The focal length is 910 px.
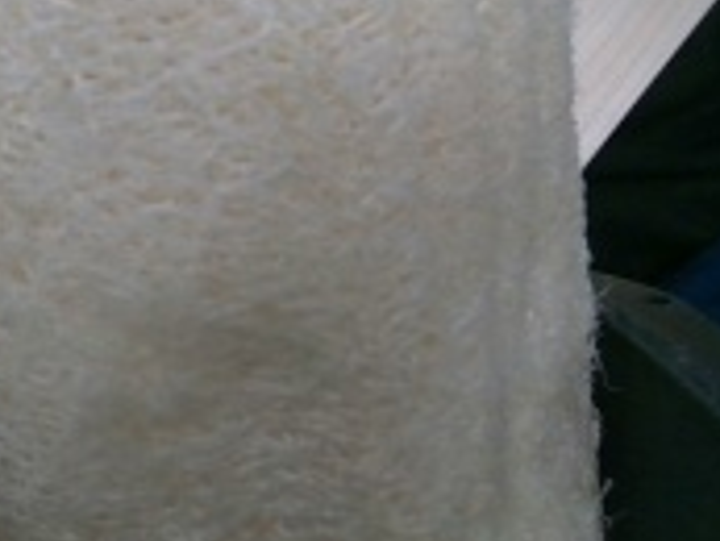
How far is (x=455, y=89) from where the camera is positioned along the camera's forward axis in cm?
6.7

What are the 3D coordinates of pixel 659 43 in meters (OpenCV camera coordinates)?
(0.091, -0.071, 0.309)

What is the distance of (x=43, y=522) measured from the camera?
0.07 m

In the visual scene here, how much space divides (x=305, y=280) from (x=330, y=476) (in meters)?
0.01

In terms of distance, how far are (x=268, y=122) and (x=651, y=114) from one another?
330mm

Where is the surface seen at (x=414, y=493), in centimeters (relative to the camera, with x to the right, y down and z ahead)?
(0.4, 1.7, 7.2)

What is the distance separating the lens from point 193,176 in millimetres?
62

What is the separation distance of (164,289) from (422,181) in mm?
20

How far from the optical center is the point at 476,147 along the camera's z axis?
0.07 meters

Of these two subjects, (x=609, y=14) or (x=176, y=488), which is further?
(x=609, y=14)

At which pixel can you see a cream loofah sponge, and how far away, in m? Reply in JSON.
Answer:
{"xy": [239, 272], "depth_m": 0.064}

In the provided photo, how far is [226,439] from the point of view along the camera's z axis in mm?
67

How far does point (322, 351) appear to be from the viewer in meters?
0.07

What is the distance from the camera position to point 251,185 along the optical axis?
6.3 centimetres

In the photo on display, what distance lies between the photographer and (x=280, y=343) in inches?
2.59

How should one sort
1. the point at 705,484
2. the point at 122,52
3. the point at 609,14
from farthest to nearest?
the point at 609,14
the point at 705,484
the point at 122,52

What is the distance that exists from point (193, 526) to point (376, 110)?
0.03 meters

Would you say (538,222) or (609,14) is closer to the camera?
(538,222)
